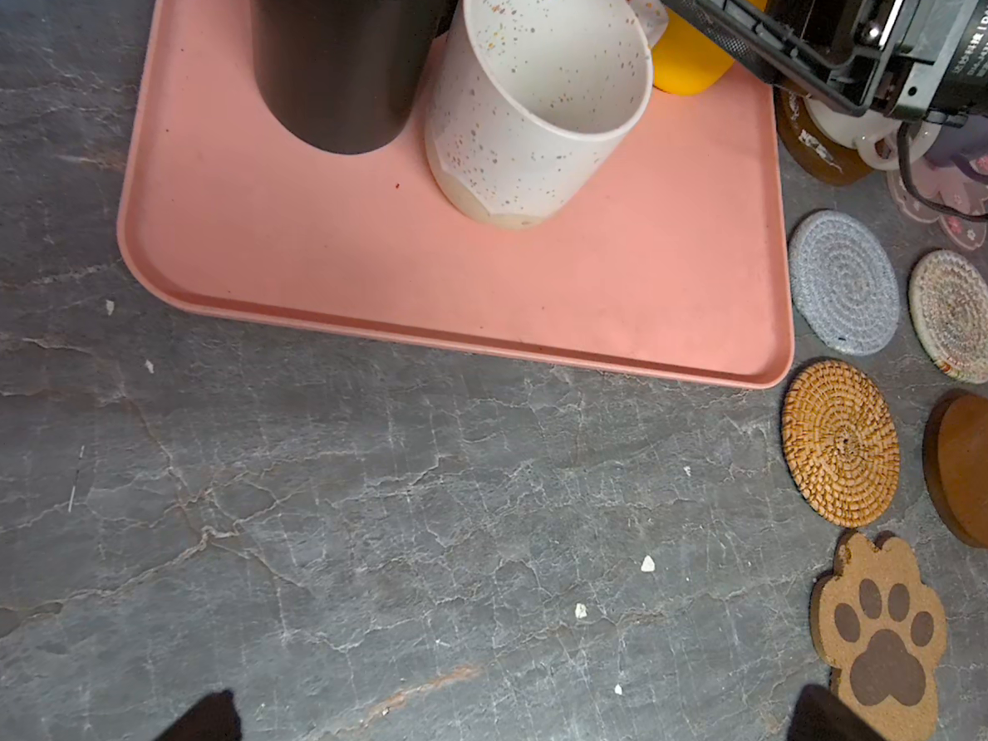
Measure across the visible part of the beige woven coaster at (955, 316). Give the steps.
Actual size ~ 10.6 cm
Opposite edges: (933, 251), (977, 384)
Size in the image = sqrt((977 - 933)**2 + (384 - 251)**2) = 140 px
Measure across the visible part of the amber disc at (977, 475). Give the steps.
Actual size ~ 11.1 cm
Opposite edges: (973, 393), (982, 548)
Size in the image = sqrt((982 - 973)**2 + (548 - 393)**2) = 155 px
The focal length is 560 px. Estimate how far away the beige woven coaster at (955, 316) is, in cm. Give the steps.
Distance from the camera = focal length * actual size / size in the image = 560 * 10.6 / 140 = 42.4 cm
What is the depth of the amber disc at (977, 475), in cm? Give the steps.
Distance from the camera = focal length * actual size / size in the image = 560 * 11.1 / 155 = 40.1 cm
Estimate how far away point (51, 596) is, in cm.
22.0
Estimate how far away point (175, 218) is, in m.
0.259
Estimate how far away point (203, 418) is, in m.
0.251
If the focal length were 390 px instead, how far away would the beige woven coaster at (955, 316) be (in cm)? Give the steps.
Distance from the camera = focal length * actual size / size in the image = 390 * 10.6 / 140 = 29.5 cm
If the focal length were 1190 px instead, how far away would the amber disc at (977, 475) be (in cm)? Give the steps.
Distance from the camera = focal length * actual size / size in the image = 1190 * 11.1 / 155 = 85.2 cm
